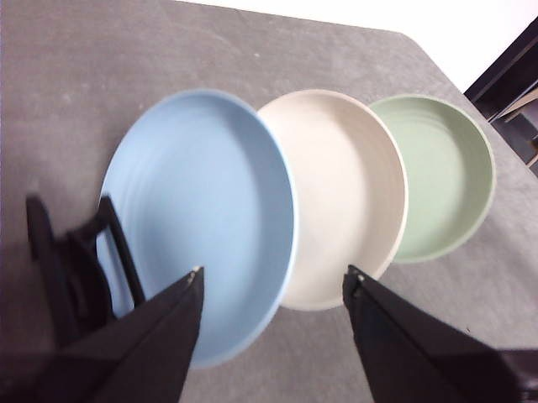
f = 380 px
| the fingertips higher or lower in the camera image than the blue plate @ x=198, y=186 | lower |
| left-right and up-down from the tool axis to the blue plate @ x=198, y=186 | 62 millimetres to the left and 25 millimetres down |
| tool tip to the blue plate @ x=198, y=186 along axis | 178 millimetres |
